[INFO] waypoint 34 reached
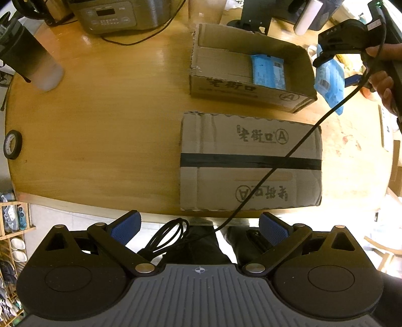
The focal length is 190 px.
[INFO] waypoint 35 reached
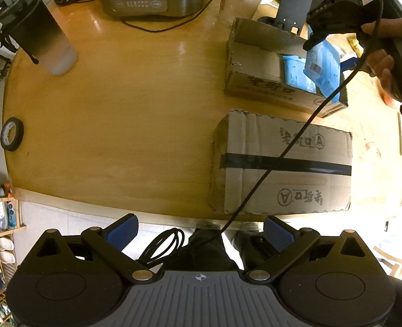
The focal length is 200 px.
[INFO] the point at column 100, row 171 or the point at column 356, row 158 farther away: point at column 356, row 158
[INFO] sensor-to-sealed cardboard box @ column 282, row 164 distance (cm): 23.5
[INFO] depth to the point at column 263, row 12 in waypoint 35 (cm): 35.9
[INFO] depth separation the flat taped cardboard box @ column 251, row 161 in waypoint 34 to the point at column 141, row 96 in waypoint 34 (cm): 7.3
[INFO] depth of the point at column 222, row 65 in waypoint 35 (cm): 32.8
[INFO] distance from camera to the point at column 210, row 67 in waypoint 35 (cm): 32.5
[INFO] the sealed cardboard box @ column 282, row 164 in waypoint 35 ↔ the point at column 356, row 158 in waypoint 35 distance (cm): 27.7
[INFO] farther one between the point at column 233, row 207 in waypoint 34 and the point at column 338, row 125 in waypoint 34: point at column 338, row 125 in waypoint 34
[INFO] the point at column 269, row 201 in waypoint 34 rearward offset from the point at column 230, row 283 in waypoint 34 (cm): 18.4
